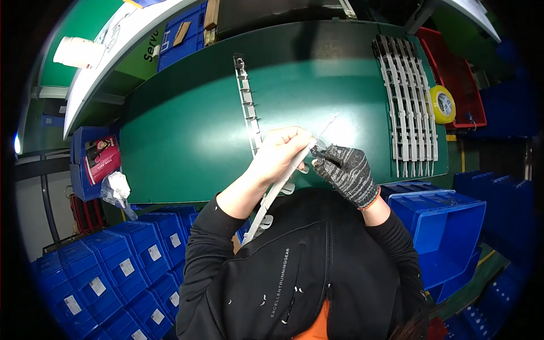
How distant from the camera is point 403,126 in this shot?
1.307 ft

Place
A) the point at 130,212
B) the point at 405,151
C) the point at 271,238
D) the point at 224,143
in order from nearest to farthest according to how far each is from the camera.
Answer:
the point at 271,238 → the point at 405,151 → the point at 224,143 → the point at 130,212

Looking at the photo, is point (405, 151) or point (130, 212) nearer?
point (405, 151)

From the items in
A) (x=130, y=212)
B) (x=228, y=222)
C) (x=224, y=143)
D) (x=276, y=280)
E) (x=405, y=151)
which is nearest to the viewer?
(x=276, y=280)

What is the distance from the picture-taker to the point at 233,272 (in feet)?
0.707

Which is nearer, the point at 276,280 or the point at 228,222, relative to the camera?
the point at 276,280

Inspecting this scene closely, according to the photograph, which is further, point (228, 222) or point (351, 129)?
point (351, 129)

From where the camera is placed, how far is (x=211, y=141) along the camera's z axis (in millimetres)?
539

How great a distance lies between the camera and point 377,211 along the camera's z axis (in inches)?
10.21

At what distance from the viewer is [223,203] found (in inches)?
11.56

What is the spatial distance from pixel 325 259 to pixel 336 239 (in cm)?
4.0

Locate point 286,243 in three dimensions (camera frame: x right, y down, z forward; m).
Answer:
(0.008, 0.099, 0.236)

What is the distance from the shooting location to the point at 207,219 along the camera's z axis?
30.1 centimetres

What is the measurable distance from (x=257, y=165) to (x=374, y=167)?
38.6cm

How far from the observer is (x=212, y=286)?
0.586 ft

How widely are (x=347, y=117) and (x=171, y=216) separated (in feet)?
4.725

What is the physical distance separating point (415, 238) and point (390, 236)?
358 millimetres

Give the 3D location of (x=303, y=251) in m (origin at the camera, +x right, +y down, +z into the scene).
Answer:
(0.030, 0.104, 0.216)

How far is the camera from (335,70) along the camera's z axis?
453 mm

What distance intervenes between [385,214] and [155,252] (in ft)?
4.506

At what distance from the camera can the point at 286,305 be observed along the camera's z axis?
0.154 meters

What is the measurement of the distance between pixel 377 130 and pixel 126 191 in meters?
1.138

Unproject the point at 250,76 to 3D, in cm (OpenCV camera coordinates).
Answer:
(-10.2, -31.9, 49.9)
